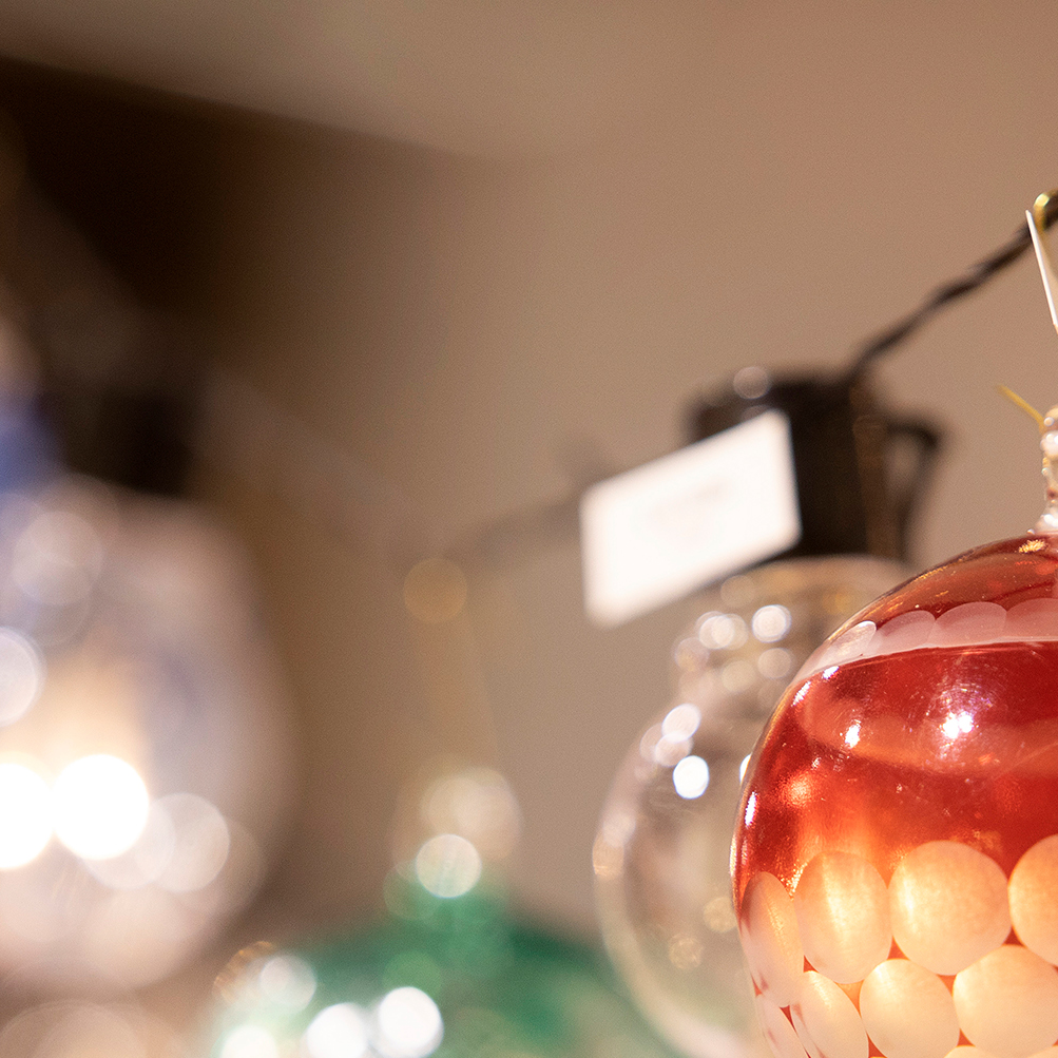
How wide must the gripper open to fit around the light bulb socket at 834,455? -> 1.0 inches
How long do you think the white paper tag is? -> 1.0 inches
